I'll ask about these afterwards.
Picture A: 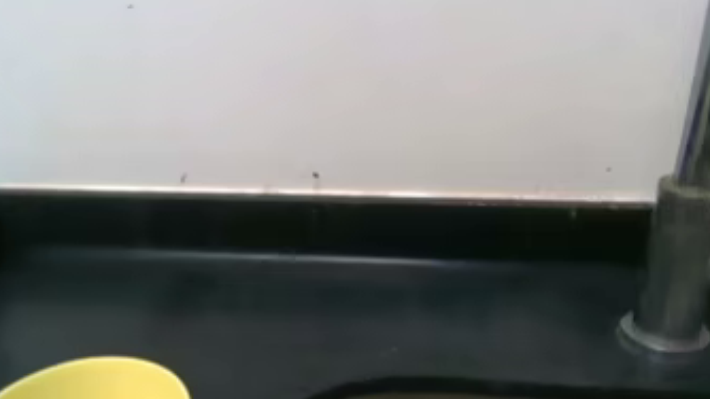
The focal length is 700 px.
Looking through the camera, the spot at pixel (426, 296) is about 44.6 cm away.
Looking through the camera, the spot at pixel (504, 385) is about 36.4 cm away.
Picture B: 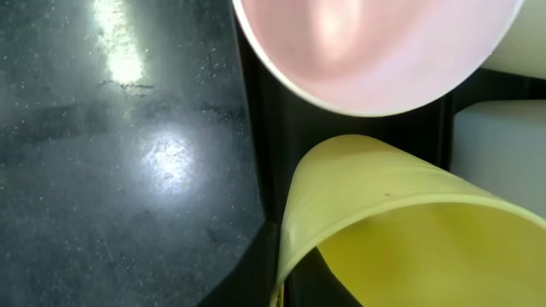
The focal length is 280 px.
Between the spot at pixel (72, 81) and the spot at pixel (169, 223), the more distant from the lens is the spot at pixel (169, 223).
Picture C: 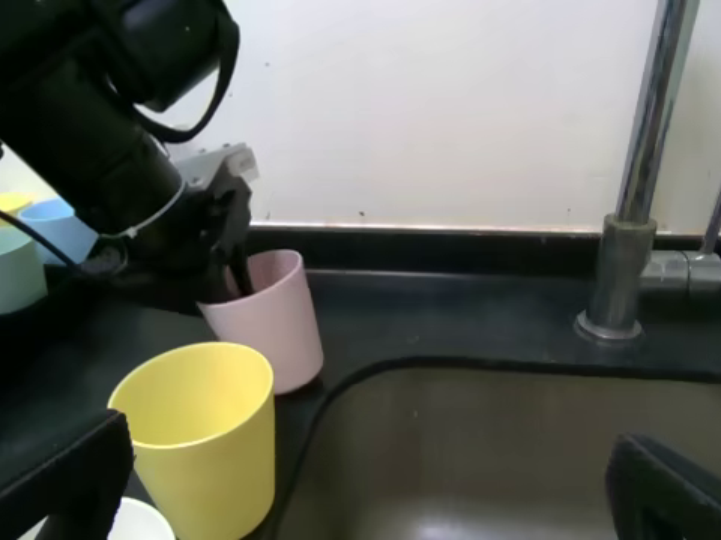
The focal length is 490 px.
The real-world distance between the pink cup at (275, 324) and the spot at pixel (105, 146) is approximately 13.7 cm.
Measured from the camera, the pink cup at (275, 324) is 31.1 cm away.
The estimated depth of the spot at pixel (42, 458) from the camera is 7.6 cm.
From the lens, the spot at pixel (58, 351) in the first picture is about 40.0 cm away.
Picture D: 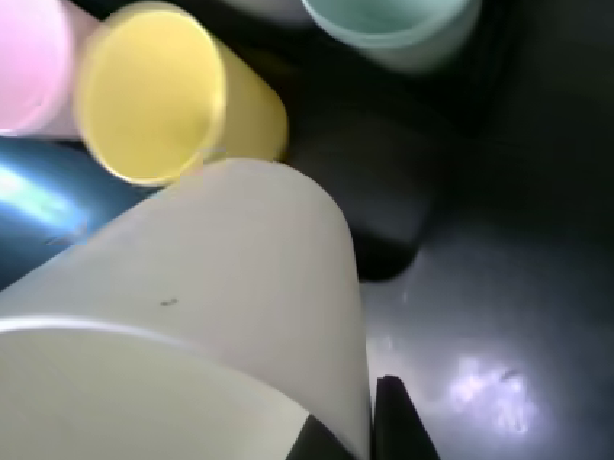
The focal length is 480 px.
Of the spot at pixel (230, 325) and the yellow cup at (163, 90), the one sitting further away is the yellow cup at (163, 90).
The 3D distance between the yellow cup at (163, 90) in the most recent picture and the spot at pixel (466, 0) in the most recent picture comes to 13.8 cm.
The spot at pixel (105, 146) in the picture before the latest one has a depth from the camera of 23.9 cm.
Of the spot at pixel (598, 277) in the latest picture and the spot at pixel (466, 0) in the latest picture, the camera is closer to the spot at pixel (466, 0) in the latest picture.
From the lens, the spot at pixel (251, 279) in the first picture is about 47.1 cm away.
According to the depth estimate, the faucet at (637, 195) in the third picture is 34.9 cm from the camera.
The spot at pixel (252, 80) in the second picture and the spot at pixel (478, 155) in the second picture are 12.8 cm apart.
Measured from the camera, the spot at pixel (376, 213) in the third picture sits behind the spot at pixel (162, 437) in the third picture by 24.3 cm.
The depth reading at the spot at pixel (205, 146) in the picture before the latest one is 50.1 cm.
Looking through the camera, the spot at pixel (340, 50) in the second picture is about 15.0 cm away.
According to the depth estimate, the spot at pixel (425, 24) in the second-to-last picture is 42.1 cm from the camera.
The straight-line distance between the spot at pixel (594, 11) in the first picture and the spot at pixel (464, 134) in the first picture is 10.9 cm.
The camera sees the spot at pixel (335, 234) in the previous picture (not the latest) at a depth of 49.7 cm.
